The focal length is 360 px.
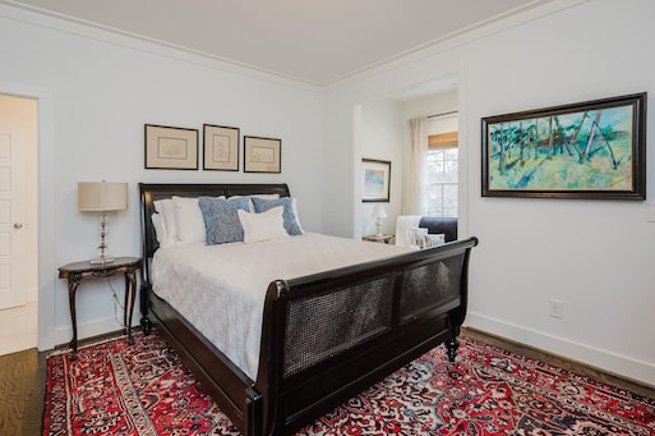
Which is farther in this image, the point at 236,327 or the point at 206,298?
the point at 206,298

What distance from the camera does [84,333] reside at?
3.26 m

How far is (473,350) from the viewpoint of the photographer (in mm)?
2938

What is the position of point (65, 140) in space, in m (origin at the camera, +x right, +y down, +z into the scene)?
(-2.24, -0.67, 3.10)

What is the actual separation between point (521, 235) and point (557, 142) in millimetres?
795

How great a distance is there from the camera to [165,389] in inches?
96.0

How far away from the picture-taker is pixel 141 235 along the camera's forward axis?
3490 mm

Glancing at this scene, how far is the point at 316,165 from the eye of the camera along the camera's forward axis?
495 cm

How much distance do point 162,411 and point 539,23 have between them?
151 inches

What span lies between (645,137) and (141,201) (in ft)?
13.2

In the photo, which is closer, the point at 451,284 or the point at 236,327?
the point at 236,327

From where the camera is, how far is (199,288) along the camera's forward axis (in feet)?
7.63

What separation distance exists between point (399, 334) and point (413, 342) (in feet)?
0.71

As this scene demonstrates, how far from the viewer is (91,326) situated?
3292 mm

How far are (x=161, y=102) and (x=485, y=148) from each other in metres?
3.14

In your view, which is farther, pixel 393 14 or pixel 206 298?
pixel 393 14

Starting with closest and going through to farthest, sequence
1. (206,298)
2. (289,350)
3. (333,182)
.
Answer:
(289,350) → (206,298) → (333,182)

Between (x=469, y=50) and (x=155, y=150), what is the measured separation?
3.15 metres

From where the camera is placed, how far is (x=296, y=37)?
3.36 metres

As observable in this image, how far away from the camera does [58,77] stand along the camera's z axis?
304 centimetres

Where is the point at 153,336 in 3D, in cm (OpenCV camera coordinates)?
(-155, 105, 330)

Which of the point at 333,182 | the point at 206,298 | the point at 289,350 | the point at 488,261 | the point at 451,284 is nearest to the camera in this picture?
the point at 289,350

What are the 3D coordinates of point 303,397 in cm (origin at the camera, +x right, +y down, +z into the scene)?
(-12, 86, 179)
